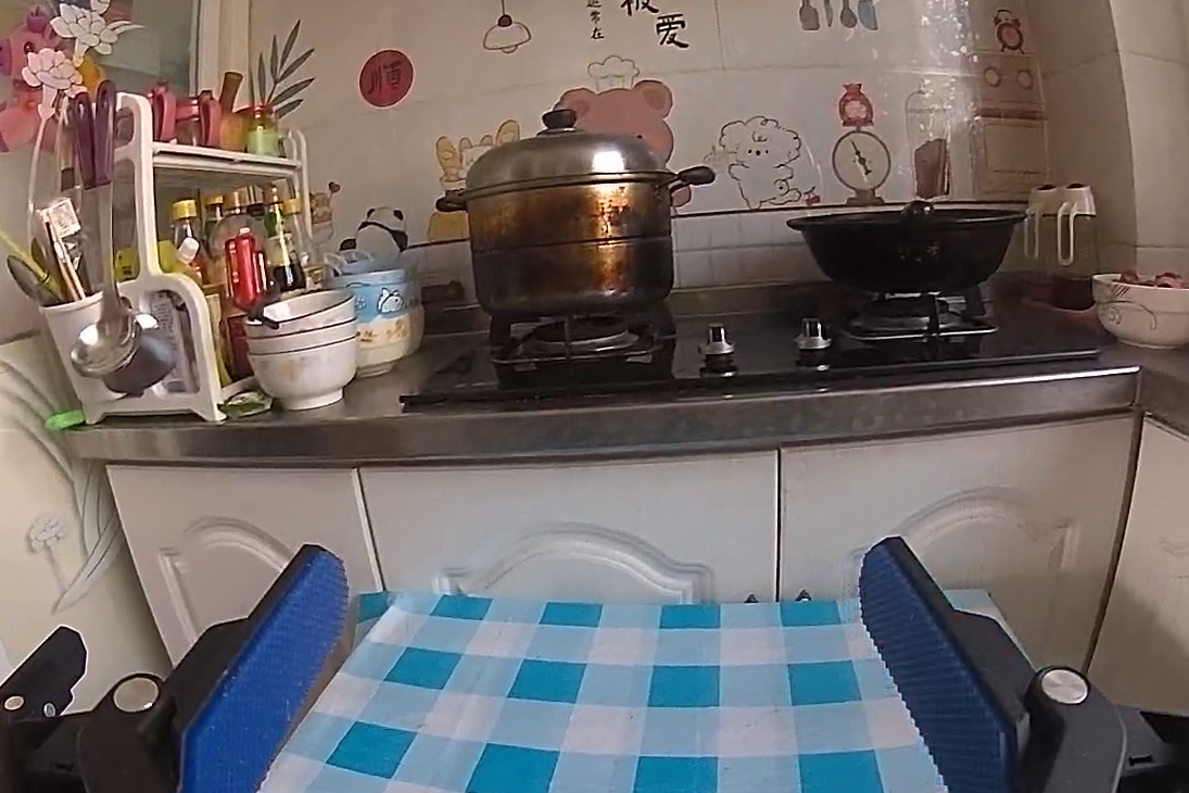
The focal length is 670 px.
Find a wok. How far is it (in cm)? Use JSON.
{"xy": [921, 247], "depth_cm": 69.1}
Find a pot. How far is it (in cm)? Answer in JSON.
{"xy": [565, 208], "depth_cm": 72.9}
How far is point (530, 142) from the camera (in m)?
0.738
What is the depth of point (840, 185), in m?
1.050
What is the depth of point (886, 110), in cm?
101.5
